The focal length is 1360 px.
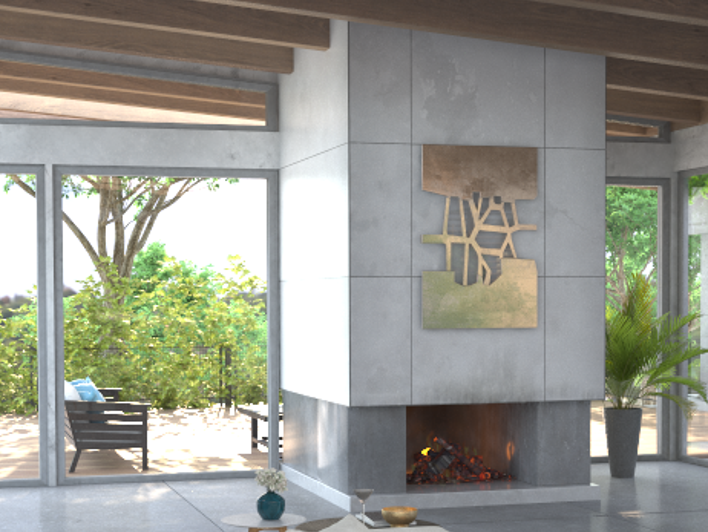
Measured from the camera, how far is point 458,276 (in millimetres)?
10064

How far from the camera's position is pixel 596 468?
12317 millimetres

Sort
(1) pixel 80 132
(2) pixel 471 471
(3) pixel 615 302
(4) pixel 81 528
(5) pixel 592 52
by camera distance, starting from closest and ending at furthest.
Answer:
(4) pixel 81 528, (5) pixel 592 52, (2) pixel 471 471, (1) pixel 80 132, (3) pixel 615 302

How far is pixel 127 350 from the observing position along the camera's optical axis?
11506mm

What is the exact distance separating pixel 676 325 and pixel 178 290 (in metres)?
4.25

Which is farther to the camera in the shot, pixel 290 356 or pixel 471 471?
pixel 290 356

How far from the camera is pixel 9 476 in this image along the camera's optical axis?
441 inches

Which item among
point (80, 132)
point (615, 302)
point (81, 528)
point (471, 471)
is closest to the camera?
point (81, 528)

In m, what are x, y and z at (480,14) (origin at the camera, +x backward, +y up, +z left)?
(-9.53, 1.73, -0.87)

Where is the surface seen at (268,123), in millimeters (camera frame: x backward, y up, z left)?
(-11866, 1230, 740)

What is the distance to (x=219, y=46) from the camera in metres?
11.2

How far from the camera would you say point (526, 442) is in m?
10.6

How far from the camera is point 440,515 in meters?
9.64

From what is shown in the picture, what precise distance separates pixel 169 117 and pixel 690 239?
495cm

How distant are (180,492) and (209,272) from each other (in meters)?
2.00

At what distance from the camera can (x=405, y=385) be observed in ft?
32.7

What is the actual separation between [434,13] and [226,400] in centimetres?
406

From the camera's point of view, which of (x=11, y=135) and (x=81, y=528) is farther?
(x=11, y=135)

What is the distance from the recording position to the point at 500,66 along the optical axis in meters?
10.2

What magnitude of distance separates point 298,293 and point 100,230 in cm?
177

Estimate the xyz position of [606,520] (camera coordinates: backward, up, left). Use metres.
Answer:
(-9.42, -1.77, -1.76)

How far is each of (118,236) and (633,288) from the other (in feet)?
14.5

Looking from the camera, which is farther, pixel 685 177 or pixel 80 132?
pixel 685 177
